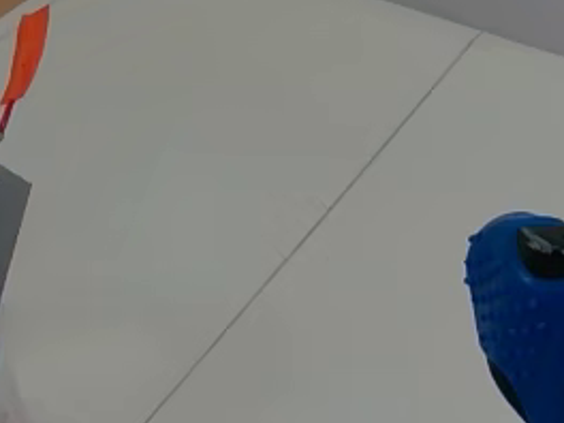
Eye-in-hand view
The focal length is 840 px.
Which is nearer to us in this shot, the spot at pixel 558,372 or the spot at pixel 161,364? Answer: the spot at pixel 558,372
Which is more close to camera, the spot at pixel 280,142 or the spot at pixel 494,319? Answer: the spot at pixel 494,319
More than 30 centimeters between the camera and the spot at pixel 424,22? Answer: yes
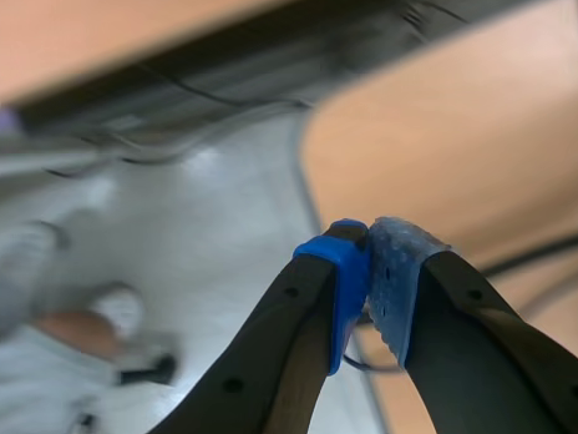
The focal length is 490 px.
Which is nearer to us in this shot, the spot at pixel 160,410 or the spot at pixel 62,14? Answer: the spot at pixel 62,14
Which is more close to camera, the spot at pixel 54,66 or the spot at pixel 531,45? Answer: the spot at pixel 531,45
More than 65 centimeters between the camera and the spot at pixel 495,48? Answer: no
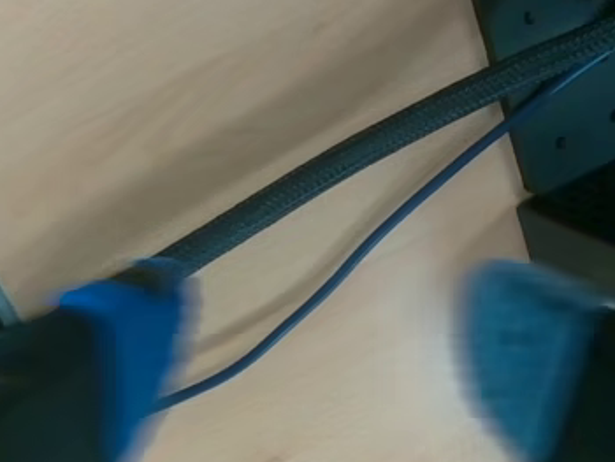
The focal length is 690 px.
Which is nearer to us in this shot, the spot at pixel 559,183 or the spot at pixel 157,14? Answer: the spot at pixel 157,14
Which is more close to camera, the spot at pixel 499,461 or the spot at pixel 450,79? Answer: the spot at pixel 450,79
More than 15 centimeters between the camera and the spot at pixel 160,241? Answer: yes
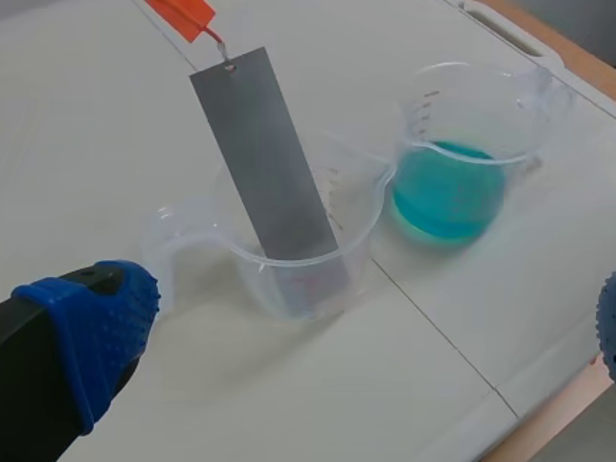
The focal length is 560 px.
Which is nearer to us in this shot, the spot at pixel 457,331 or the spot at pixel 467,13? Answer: the spot at pixel 457,331
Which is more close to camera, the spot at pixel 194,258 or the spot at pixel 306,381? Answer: the spot at pixel 306,381
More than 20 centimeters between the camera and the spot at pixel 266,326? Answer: yes
